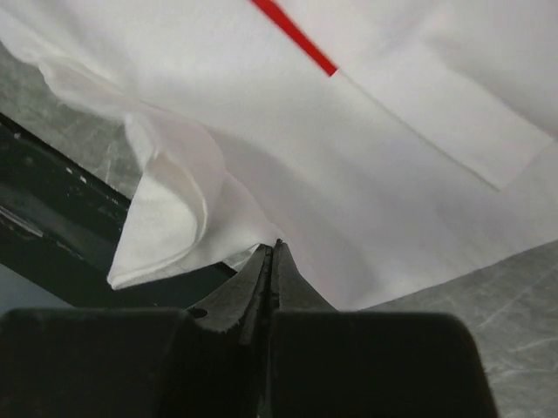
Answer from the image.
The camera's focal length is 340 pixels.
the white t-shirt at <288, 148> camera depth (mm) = 213
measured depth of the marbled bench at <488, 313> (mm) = 243
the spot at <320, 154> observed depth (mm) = 212
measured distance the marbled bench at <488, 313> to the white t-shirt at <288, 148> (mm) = 185
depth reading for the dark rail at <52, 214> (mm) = 256
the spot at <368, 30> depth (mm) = 181
